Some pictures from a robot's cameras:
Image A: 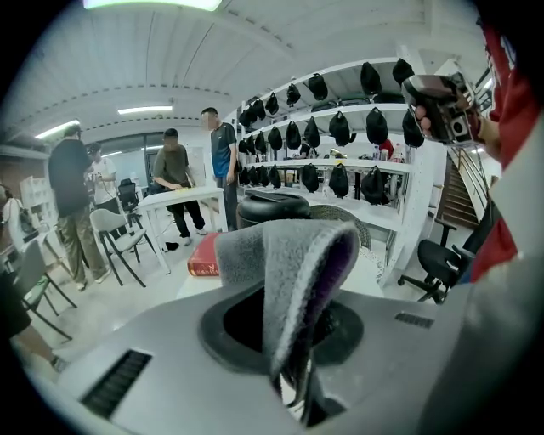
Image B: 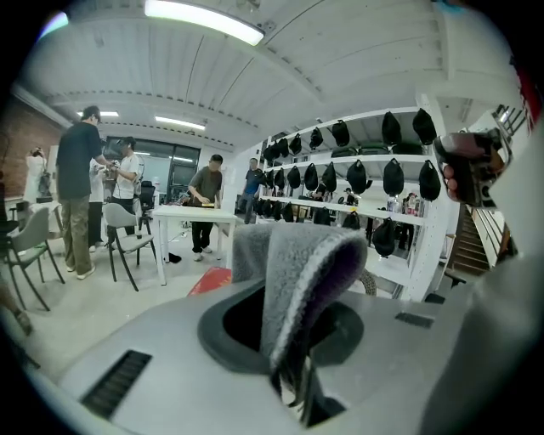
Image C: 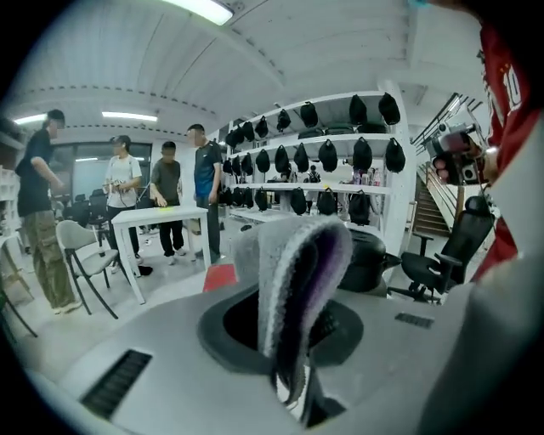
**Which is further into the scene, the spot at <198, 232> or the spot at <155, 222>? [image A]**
spot at <198, 232>

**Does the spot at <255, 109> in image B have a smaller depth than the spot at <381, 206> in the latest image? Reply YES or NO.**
NO

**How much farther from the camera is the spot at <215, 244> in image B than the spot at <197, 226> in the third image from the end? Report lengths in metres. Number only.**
0.53

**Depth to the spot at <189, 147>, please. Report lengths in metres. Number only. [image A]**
3.39

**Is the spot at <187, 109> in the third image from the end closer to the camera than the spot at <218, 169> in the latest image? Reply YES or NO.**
NO

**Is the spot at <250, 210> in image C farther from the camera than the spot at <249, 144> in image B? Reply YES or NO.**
NO

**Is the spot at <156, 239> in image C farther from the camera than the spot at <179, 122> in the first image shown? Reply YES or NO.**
NO

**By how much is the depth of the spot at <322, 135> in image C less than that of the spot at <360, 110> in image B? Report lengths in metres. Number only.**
0.41

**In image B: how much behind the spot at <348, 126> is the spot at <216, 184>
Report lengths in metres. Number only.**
0.75

